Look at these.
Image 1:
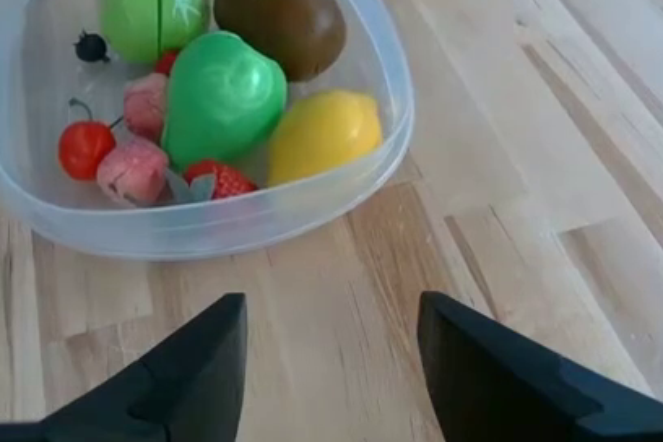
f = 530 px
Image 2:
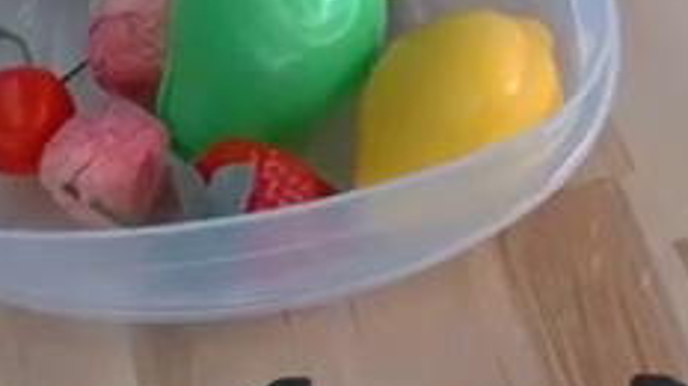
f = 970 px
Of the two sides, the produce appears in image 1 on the left.
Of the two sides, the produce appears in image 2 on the right.
